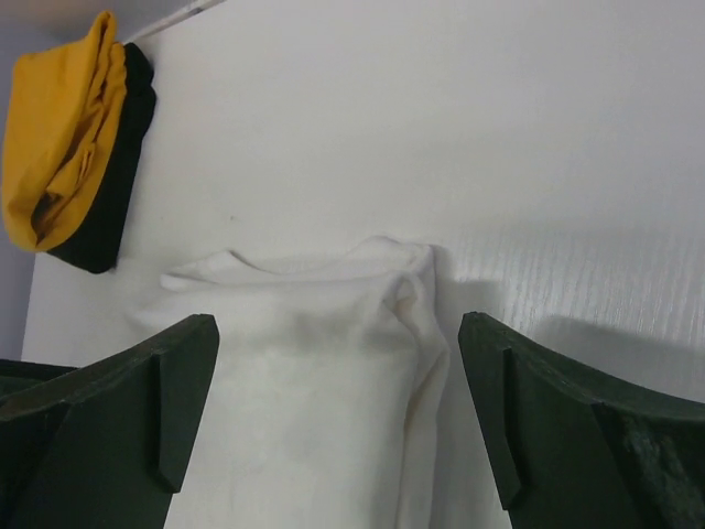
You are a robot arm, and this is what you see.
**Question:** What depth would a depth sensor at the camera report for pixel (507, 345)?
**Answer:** About 107 millimetres

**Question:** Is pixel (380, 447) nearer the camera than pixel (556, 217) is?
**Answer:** No

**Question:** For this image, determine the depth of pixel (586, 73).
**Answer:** About 172 millimetres

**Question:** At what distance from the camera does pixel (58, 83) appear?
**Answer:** About 437 millimetres

